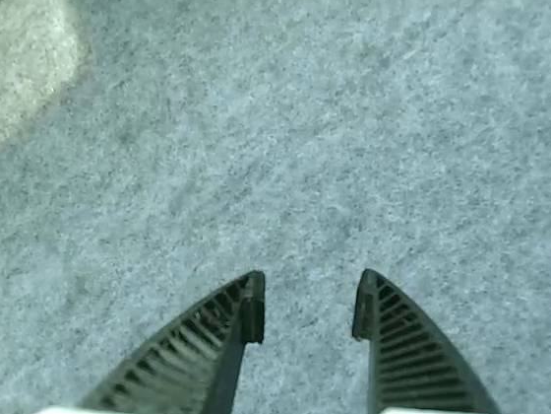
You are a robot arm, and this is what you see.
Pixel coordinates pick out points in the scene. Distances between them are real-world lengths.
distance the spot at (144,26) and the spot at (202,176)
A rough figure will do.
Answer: ~9 cm
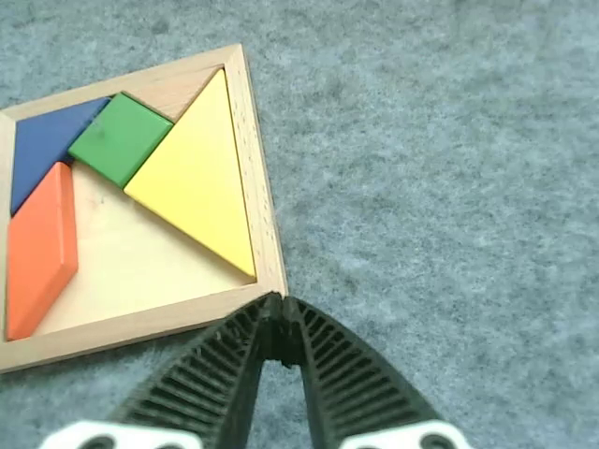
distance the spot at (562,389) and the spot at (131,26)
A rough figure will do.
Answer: ~24 cm
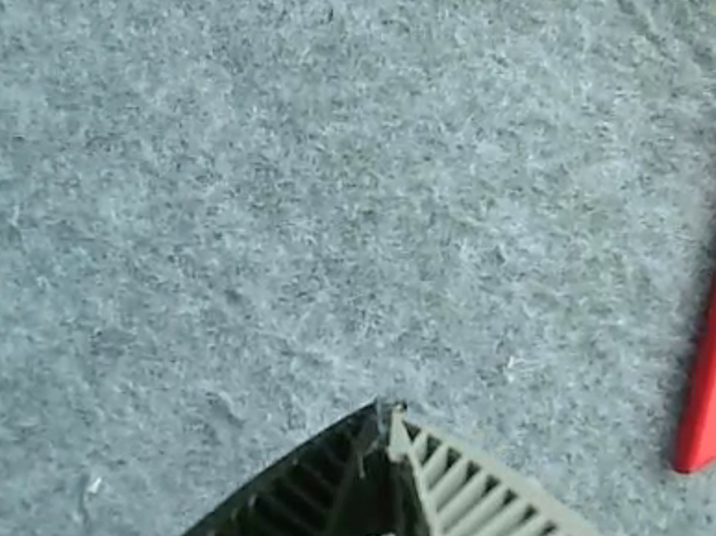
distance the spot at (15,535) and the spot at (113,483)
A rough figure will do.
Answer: ~2 cm
